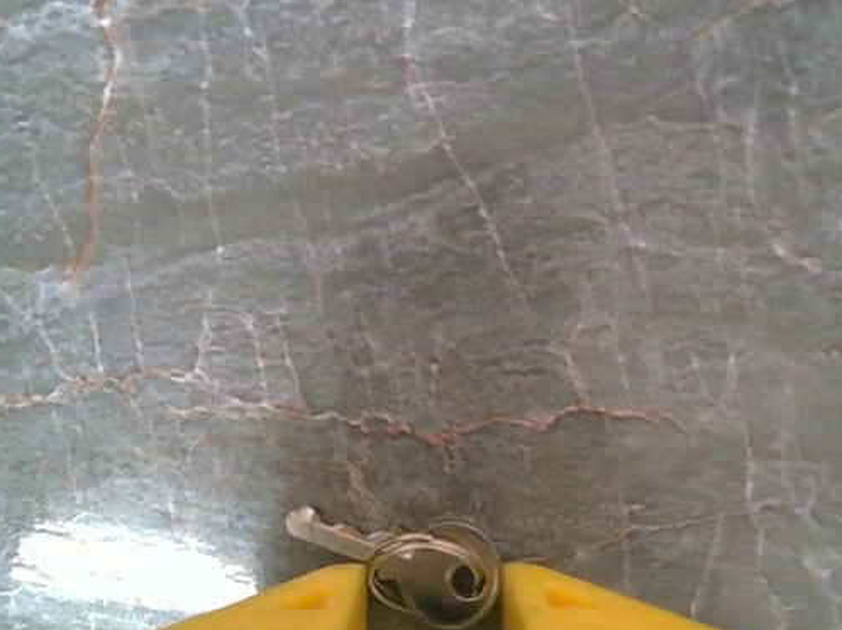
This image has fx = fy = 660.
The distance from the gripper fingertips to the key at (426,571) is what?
The gap is 5 millimeters.

